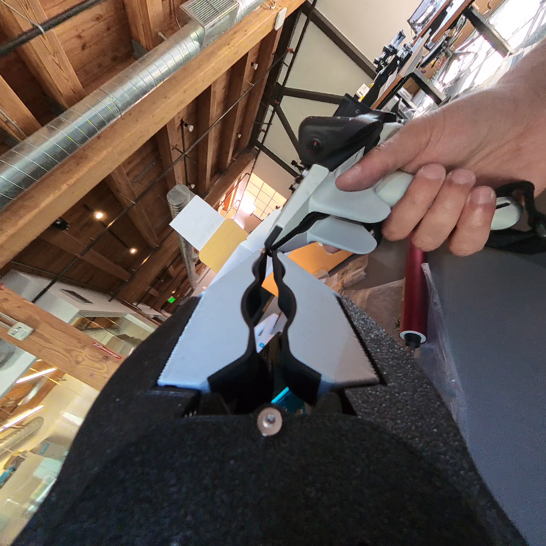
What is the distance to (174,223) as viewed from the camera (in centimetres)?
127.0

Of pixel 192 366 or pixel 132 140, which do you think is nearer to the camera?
pixel 192 366

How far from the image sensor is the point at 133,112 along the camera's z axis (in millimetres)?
2715

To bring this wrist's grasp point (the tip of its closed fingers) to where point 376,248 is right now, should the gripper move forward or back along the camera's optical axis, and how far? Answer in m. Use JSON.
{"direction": "forward", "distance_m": 0.208}

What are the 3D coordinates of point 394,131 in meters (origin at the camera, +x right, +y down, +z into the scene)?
(0.093, -0.108, 0.175)

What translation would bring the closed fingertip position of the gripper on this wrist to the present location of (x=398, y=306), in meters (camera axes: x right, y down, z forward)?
(0.133, 0.050, 0.090)

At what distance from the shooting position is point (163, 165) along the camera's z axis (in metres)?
4.980

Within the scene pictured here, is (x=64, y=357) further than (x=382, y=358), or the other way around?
(x=64, y=357)

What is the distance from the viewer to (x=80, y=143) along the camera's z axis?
7.235ft

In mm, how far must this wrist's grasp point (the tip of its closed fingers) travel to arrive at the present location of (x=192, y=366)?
98

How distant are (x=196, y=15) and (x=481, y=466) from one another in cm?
401.4

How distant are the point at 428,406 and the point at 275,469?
42mm

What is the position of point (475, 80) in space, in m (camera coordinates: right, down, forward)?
(2.184, -2.073, 2.465)

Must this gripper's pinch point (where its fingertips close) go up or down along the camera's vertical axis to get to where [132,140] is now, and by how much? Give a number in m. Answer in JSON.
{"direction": "up", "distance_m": 1.581}

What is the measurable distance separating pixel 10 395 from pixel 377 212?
18.901 feet

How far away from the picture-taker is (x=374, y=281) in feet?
1.025

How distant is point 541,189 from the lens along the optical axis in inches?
5.84

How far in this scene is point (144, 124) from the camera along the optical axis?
109.37 inches

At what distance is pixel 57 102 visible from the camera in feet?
7.626

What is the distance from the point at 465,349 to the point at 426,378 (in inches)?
5.36

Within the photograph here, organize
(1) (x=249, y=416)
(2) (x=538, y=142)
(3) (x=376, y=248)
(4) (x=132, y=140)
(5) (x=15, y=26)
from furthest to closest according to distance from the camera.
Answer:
1. (4) (x=132, y=140)
2. (5) (x=15, y=26)
3. (3) (x=376, y=248)
4. (2) (x=538, y=142)
5. (1) (x=249, y=416)

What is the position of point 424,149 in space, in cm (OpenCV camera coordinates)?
(10.1, -8.2, 15.3)

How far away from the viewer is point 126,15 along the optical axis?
251.2 cm

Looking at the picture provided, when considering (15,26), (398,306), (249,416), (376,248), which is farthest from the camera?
(15,26)

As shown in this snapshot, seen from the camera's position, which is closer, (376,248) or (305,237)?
(305,237)

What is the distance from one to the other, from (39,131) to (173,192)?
99.88 inches

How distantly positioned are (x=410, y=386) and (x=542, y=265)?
17.4cm
